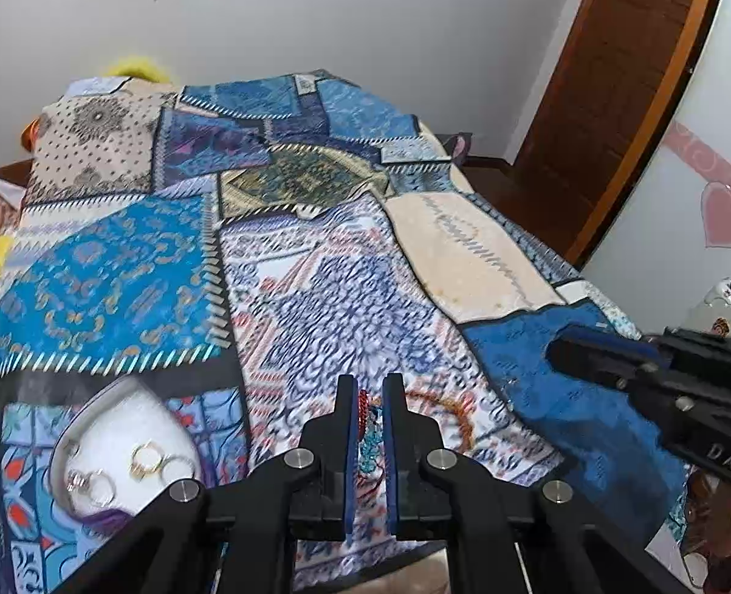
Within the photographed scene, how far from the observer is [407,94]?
63.33 inches

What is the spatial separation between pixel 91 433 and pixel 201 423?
3.02 inches

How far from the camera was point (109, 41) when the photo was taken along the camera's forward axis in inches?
33.46

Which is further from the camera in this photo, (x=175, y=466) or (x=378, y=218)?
(x=378, y=218)

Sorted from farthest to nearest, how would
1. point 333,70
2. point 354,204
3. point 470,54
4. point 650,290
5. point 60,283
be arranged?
point 470,54 → point 333,70 → point 650,290 → point 354,204 → point 60,283

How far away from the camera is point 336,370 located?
0.223 m

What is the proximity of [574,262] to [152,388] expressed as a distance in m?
1.408

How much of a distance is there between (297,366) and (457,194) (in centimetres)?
36.4

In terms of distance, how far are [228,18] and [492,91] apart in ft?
4.703

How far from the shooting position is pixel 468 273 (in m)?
0.350

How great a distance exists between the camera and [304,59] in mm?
1285

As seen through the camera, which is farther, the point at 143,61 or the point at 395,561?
the point at 143,61

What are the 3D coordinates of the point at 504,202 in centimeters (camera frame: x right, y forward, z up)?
(79.6, 199.1, 53.9)

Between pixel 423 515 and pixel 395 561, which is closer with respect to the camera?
pixel 423 515

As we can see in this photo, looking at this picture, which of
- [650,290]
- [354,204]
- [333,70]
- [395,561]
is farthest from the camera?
[333,70]

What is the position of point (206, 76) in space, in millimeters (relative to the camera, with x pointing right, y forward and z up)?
(-613, 1157, 842)

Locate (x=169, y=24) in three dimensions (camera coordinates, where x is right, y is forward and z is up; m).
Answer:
(-0.705, 0.927, 0.968)

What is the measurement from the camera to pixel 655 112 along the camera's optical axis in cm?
80.7

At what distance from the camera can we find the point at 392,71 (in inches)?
58.31

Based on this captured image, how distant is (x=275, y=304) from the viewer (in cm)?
28.9

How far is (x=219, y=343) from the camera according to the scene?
269 mm

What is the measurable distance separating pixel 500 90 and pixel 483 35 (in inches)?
15.30

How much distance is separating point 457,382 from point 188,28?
4.744 feet
